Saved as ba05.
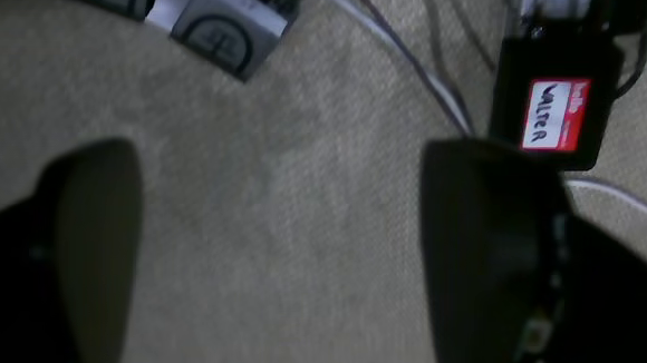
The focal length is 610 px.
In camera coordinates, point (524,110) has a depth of 49.0 centimetres.
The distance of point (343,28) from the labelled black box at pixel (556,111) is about 18.6 centimetres.
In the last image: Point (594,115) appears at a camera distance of 49.0 centimetres.
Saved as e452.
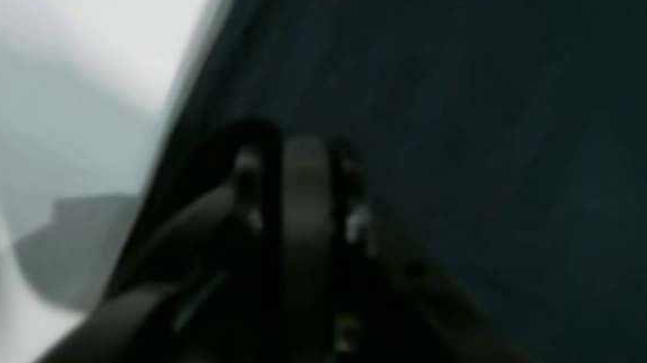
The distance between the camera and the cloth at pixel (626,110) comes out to 24.6 centimetres.
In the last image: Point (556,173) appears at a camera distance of 22.7 centimetres.
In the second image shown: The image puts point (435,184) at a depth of 20.8 centimetres.
